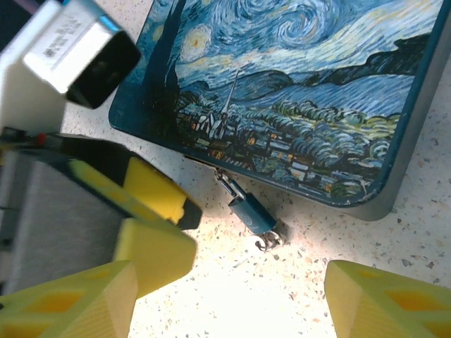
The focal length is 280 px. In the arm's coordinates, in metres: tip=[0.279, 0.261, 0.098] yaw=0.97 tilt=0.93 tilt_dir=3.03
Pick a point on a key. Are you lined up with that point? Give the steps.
Key: pixel (247, 210)
Going straight down, the gripper lands at: (309, 269)
Gap right in the image ≈ -0.025 m
Gap up in the image ≈ 0.035 m
Image right, in the arm's axes = (cos(yaw), sin(yaw)) = (cos(0.97), sin(0.97)) = (0.565, 0.825)
Image up, in the arm's axes = (-sin(yaw), cos(yaw)) = (-0.825, 0.565)
Move = gap right × image right + gap up × image up = -0.025 × (0.565, 0.825) + 0.035 × (-0.825, 0.565) = (-0.043, -0.001) m
Target = tip + move = (0.279, 0.261) + (-0.043, -0.001) = (0.236, 0.260) m
Length of the move = √((-0.043)² + (-0.001)²) = 0.043 m
Lined up (within 0.02 m)? 0.043 ≥ 0.02, so no
